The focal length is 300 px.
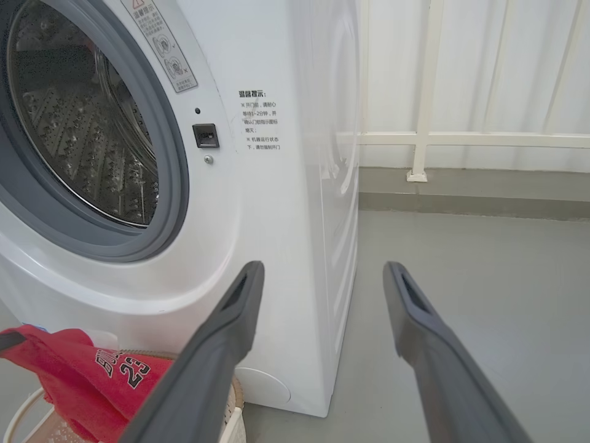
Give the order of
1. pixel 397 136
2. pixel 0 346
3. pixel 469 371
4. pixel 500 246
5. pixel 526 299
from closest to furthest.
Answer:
pixel 469 371
pixel 0 346
pixel 526 299
pixel 500 246
pixel 397 136

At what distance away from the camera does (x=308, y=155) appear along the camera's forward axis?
24.8 centimetres

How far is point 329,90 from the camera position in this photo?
301 mm

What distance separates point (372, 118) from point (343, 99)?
0.680m

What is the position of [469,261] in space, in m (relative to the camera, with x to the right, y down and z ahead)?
(0.447, 0.104, 0.752)

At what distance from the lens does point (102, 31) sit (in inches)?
9.63

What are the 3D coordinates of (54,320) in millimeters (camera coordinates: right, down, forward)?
(-402, 166, 513)

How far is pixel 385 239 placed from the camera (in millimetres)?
876

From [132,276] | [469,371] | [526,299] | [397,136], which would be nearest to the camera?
[469,371]

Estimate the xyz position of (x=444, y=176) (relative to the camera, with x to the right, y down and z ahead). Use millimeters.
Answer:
(539, -164, 1066)

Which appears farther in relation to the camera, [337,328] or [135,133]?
[135,133]

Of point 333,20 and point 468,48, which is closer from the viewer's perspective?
point 333,20

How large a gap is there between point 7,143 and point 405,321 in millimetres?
537

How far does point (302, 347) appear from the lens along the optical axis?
36.5cm

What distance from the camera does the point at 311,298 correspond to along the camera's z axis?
1.043 ft

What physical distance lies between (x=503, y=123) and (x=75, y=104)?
1139mm

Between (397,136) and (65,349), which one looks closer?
(65,349)

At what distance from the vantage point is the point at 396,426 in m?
0.448

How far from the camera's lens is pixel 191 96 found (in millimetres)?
257

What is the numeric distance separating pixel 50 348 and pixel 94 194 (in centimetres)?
33.5

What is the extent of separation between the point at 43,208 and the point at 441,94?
103.6 centimetres

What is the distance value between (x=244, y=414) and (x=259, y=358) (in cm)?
16.2

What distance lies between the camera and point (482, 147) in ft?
3.391
